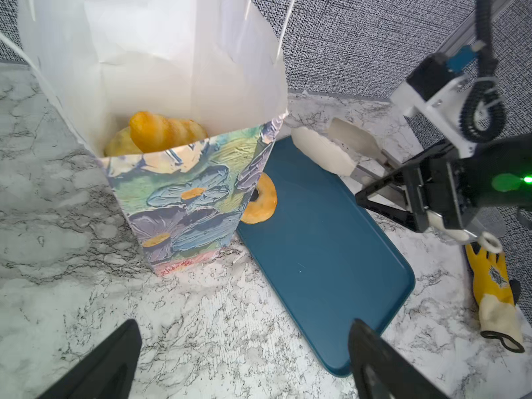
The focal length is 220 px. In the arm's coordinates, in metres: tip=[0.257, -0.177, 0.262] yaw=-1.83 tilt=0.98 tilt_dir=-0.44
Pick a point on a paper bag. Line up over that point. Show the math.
Paper bag: at (176, 59)
Spot straight below the gripper: (191, 333)
Error right in the picture ≈ -0.061 m
Error up in the picture ≈ 0.288 m
Picture right, in the arm's axes = (cos(yaw), sin(yaw)) = (cos(-1.83), sin(-1.83)) = (-0.256, -0.967)
Picture up, in the arm's axes = (-sin(yaw), cos(yaw)) = (0.967, -0.256)
Move = error right × picture right + error up × picture up = -0.061 × (-0.256, -0.967) + 0.288 × (0.967, -0.256) = (0.294, -0.015) m
Target = tip + move = (0.257, -0.177) + (0.294, -0.015) = (0.551, -0.192) m
Length of the move = √(0.294² + (-0.015)²) = 0.294 m
Lined up to begin with (within 0.02 m)? 0.294 ≥ 0.02, so no
